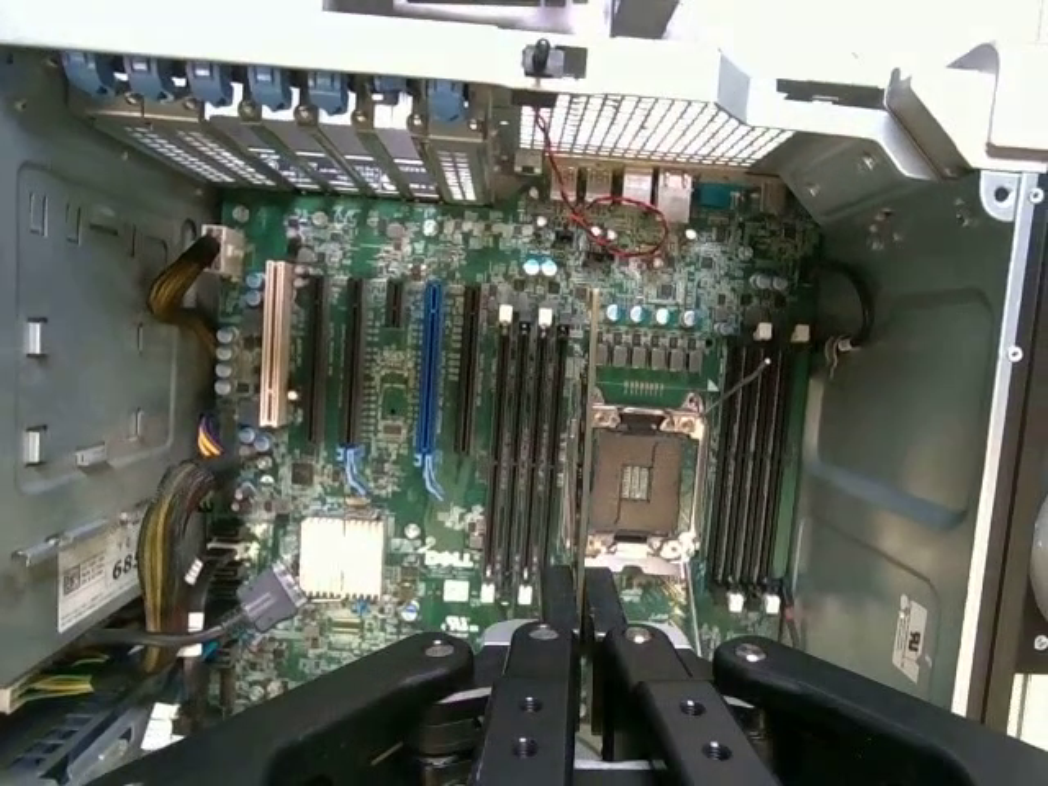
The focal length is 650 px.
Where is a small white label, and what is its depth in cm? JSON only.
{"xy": [904, 636], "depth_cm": 26.3}
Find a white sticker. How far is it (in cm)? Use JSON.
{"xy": [94, 578], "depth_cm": 27.0}
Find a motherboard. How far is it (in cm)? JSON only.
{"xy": [493, 444], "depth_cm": 35.1}
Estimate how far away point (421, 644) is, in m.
0.103
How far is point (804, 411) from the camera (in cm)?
35.8
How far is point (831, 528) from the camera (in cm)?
33.1
